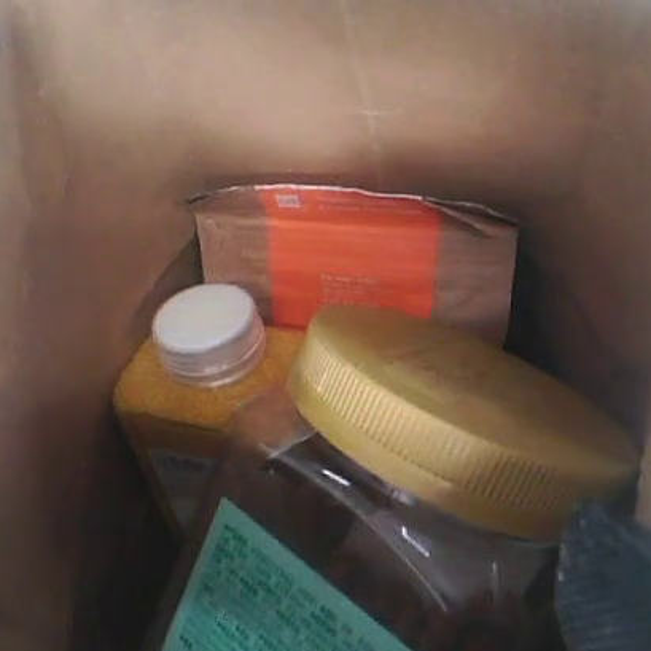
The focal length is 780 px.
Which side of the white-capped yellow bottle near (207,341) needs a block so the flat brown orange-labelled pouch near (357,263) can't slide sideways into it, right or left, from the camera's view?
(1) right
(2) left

1

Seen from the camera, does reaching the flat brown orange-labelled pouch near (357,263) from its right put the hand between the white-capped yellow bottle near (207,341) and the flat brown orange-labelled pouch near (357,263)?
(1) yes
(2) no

2

